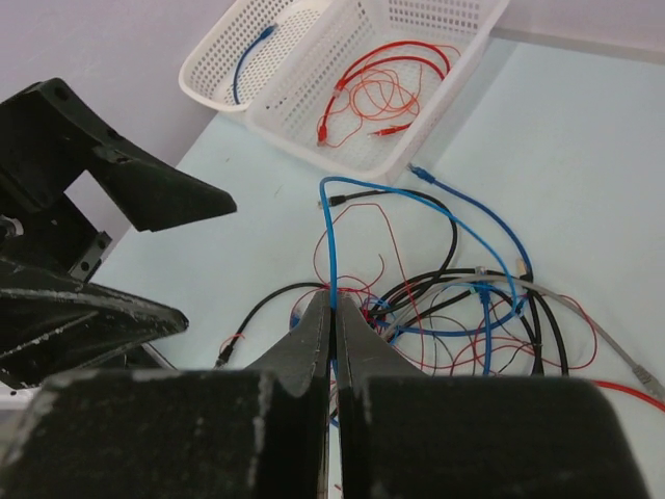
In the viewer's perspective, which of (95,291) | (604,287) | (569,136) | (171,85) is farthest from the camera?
(171,85)

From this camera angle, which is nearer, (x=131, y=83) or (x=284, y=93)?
(x=284, y=93)

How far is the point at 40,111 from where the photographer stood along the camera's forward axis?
0.22 m

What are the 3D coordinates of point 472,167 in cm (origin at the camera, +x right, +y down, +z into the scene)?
(18.7, -11.7, 56.1)

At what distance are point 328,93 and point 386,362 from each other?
0.68 metres

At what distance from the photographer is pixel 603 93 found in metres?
0.54

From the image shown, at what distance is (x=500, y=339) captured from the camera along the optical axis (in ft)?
1.52

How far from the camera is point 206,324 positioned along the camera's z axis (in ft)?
2.00

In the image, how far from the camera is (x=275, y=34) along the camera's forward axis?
81.9 centimetres

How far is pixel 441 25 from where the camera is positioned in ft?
2.11

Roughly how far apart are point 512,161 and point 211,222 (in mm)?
476

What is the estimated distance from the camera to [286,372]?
0.243 ft

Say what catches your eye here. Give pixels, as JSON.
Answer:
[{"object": "blue cable", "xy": [330, 239]}]

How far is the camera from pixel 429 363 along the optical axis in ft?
1.58

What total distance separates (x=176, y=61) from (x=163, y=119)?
0.11m

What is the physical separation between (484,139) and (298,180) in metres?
0.29

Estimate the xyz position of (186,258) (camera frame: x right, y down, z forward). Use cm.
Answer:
(-25.0, 1.0, 67.4)

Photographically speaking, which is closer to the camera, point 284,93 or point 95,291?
point 95,291
